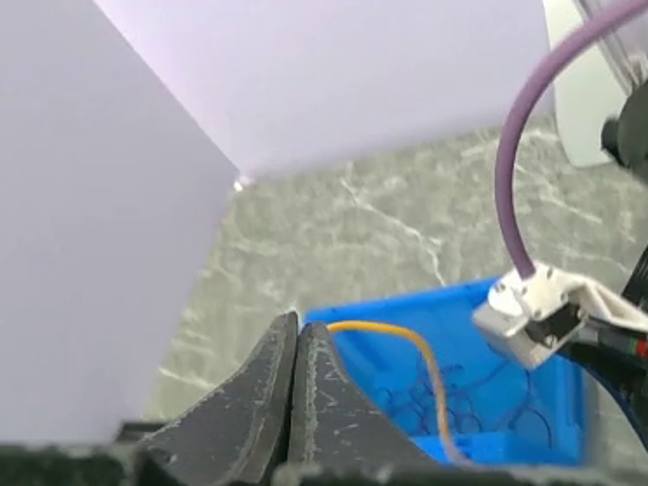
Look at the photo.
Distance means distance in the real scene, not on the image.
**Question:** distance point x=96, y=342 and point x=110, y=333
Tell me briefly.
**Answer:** Straight-line distance, point x=96, y=342 to point x=110, y=333: 2.4 centimetres.

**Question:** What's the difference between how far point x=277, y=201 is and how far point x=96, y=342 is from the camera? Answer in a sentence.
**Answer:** Behind point x=96, y=342, at a greater camera distance, sits point x=277, y=201, by 17.5 centimetres.

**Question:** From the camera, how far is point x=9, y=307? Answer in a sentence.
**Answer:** The camera is separated from point x=9, y=307 by 74.7 centimetres.

